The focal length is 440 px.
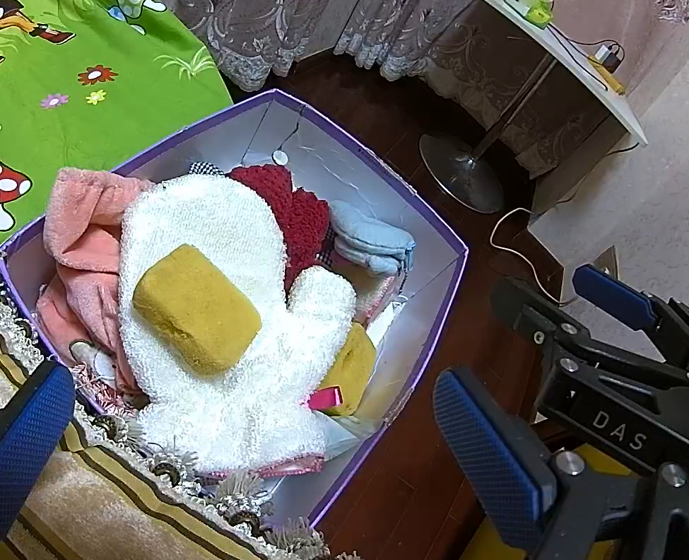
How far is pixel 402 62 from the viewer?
1.633 meters

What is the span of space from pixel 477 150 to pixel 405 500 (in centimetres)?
125.3

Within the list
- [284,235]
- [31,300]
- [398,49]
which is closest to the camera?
[31,300]

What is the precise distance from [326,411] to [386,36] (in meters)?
1.653

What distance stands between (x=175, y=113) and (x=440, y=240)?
26.4 centimetres

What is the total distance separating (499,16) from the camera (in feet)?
4.761

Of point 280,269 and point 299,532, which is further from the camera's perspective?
point 280,269

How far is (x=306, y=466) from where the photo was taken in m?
0.229

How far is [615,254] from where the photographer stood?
4.484 feet

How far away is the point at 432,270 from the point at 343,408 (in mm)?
168

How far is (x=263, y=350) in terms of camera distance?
25.8cm

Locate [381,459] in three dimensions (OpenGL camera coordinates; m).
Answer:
(0.097, -0.405, -0.935)

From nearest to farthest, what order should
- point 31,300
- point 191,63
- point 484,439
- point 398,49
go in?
point 484,439
point 31,300
point 191,63
point 398,49

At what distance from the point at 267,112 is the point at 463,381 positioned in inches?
14.17

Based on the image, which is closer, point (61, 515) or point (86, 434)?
point (61, 515)

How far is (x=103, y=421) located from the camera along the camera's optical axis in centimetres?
15.2

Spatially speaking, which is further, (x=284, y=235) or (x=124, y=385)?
(x=284, y=235)

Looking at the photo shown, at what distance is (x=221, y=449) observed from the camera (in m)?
0.205

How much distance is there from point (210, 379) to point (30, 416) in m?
0.154

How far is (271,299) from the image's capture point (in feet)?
0.929

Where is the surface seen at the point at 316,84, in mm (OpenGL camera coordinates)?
(-87, 739, -1544)

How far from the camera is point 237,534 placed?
0.127m

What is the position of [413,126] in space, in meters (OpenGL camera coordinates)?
(0.299, 0.616, -1.702)
